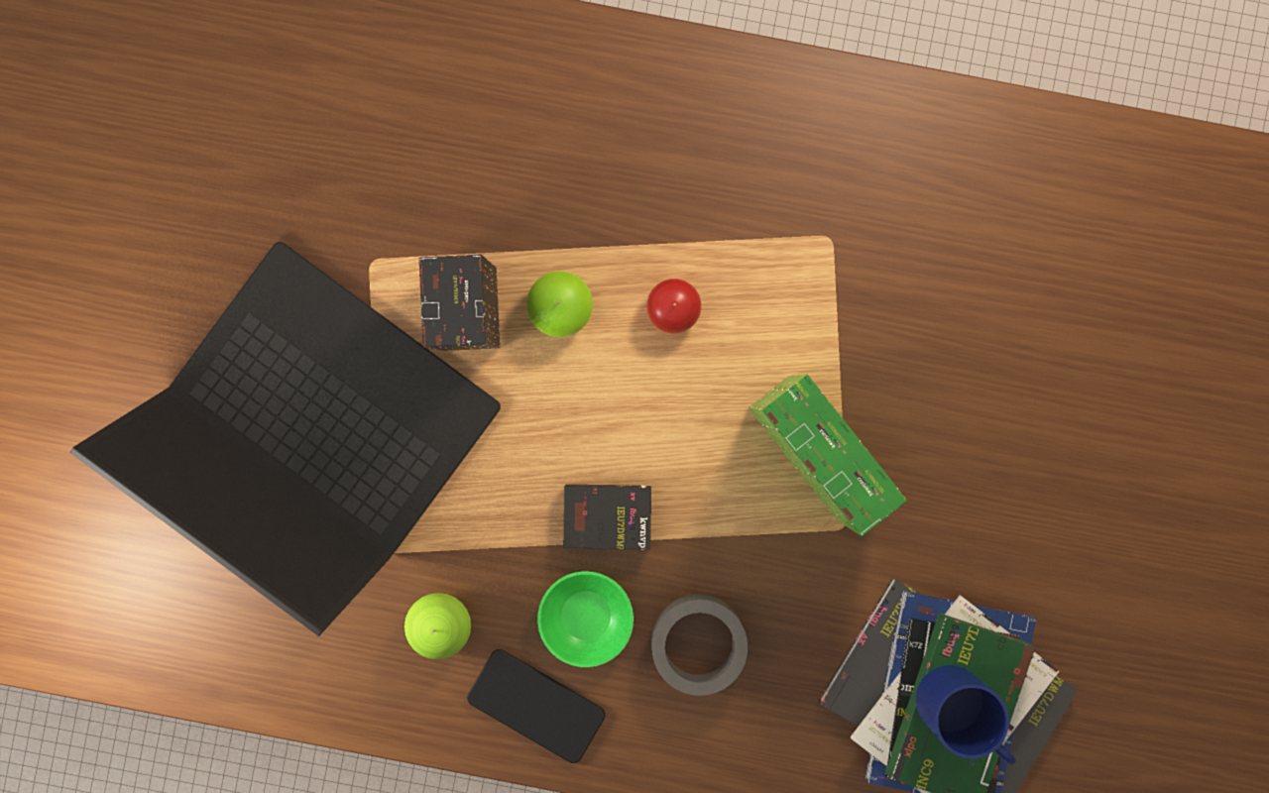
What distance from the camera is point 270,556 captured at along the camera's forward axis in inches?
64.89

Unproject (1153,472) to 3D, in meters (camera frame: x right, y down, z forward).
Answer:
(0.578, 0.084, 1.788)

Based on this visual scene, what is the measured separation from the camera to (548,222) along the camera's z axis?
5.865ft

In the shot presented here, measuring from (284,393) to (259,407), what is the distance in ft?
0.105

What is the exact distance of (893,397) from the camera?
178.8 centimetres

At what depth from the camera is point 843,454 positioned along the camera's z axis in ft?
5.216

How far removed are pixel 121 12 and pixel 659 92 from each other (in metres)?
0.606

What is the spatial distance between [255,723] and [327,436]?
0.331 metres

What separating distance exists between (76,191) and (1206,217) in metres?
1.257

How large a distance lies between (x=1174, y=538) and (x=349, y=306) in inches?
37.48

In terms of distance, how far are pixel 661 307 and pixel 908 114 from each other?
35.5cm

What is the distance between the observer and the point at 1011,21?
2.493 m

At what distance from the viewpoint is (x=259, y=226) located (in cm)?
178.8

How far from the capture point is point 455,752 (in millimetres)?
1791

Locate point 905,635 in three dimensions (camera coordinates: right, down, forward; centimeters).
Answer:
(29.5, 26.0, 174.5)

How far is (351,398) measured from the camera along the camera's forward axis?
1776 millimetres

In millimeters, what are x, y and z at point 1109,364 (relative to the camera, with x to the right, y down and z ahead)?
(529, -36, 1787)

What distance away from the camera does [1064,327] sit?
1.787m
